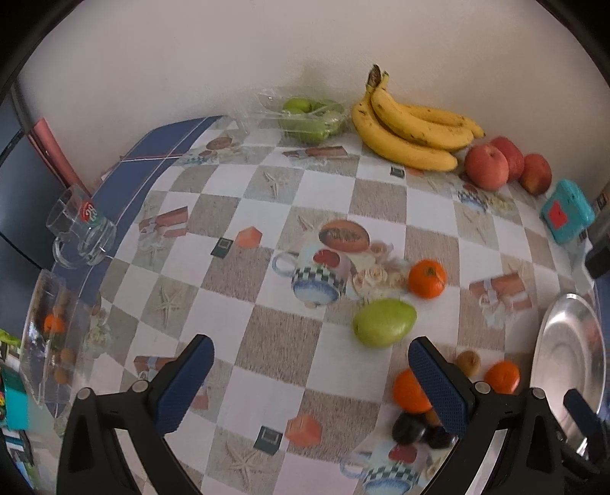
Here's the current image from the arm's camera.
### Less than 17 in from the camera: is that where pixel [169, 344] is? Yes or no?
yes

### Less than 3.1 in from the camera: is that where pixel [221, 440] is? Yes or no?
no

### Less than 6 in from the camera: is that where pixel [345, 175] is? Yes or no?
no

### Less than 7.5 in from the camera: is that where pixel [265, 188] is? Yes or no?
no

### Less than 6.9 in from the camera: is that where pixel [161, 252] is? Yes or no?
no

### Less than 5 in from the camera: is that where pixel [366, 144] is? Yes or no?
no

